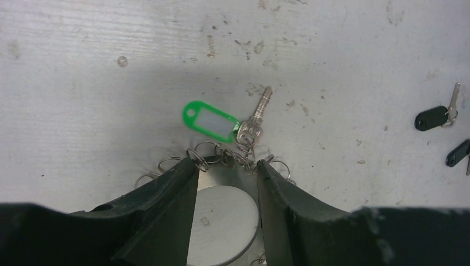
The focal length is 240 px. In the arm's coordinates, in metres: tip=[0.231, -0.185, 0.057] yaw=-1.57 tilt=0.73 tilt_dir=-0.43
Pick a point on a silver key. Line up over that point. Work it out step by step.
Silver key: at (256, 119)
Spot straight below the gripper: (207, 143)
Offset right in the image: about 0.042 m
Offset up in the image: about 0.019 m
Image right, in the arm's axes = (cos(yaw), sin(yaw)) = (cos(-1.57), sin(-1.57)) = (0.001, -1.000)
Image up, in the arm's axes = (-sin(yaw), cos(yaw)) = (1.000, 0.001)
Move = offset right * image right + offset up * image up = 0.042 * (0.001, -1.000) + 0.019 * (1.000, 0.001) = (0.019, -0.042) m
Target = tip + move = (0.231, -0.185) + (0.019, -0.042) = (0.250, -0.227) m
Length of the move = sqrt(0.019^2 + (-0.042)^2) = 0.046 m
Lined up to begin with (within 0.02 m)? 0.046 >= 0.02, so no
